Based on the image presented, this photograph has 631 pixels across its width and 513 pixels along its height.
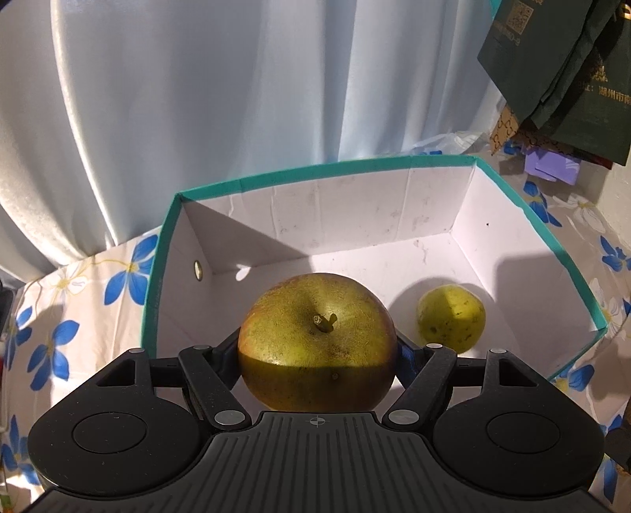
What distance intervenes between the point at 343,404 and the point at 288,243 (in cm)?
20.7

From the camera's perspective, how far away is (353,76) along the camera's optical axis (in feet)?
1.10

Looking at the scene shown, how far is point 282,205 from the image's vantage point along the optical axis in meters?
0.25

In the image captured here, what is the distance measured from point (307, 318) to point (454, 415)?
0.07 meters

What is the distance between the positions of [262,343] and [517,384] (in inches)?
3.56

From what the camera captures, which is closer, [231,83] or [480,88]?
[231,83]

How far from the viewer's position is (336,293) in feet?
0.38

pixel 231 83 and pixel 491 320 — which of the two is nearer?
pixel 491 320

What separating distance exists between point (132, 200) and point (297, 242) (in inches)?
8.42

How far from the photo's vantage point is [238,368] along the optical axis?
0.11m

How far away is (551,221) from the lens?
34.4cm

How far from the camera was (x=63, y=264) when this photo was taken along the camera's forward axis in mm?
310

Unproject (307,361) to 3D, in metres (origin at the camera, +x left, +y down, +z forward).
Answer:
(0.003, 0.035, 0.098)

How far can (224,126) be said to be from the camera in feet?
1.05

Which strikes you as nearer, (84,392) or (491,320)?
(84,392)

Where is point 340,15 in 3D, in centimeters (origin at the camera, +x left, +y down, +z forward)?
(-3.0, -29.2, 26.2)

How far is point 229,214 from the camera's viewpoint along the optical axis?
0.809 feet
